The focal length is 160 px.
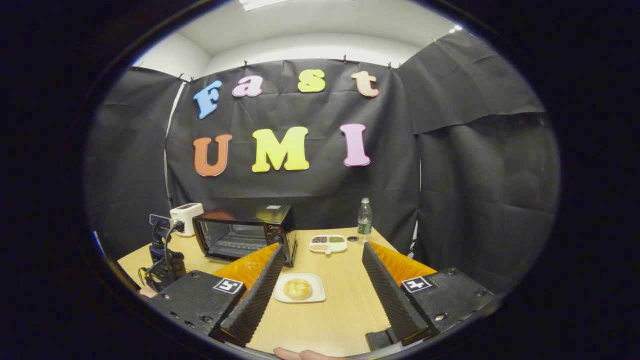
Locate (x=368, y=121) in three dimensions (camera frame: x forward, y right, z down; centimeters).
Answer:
(93.1, 30.9, -46.0)

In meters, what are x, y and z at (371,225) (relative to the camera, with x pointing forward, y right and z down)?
(0.605, 0.205, 0.190)

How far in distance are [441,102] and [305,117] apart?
88.3 cm

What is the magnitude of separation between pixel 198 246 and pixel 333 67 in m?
1.568

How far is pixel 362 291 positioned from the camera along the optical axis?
322mm

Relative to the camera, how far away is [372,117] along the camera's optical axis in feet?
3.034

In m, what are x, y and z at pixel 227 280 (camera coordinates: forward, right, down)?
(0.065, -0.056, 0.065)

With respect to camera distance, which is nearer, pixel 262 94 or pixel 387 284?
pixel 387 284

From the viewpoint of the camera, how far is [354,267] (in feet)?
1.468

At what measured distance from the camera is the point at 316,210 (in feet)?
3.090

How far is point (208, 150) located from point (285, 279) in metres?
1.006

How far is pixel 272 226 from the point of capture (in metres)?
0.417

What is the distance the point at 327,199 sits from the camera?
0.946m

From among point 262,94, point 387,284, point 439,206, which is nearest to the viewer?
point 387,284

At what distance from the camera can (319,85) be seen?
933mm

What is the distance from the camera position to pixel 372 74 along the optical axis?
3.046ft

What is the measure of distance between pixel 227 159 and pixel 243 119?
0.326 meters

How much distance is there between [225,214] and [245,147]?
1.921 ft

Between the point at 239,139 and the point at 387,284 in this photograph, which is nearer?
the point at 387,284

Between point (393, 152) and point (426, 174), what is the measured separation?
0.907 feet

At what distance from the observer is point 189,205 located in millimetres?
735

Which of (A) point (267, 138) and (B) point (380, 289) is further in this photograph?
(A) point (267, 138)

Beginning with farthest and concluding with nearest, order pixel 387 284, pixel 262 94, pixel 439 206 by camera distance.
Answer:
pixel 262 94 → pixel 439 206 → pixel 387 284
